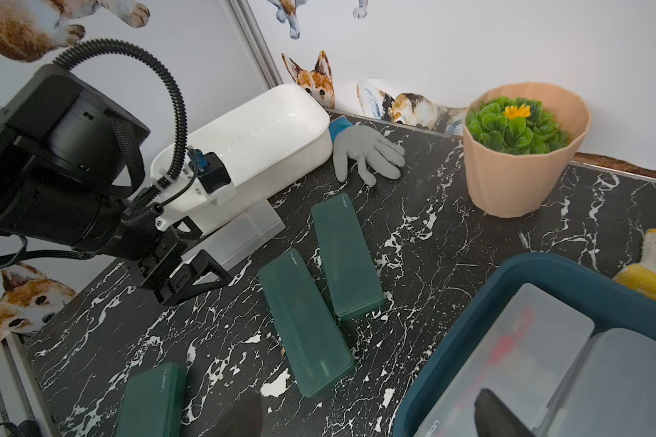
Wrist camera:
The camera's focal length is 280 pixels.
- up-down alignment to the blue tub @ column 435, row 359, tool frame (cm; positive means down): 12
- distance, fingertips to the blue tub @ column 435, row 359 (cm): 19
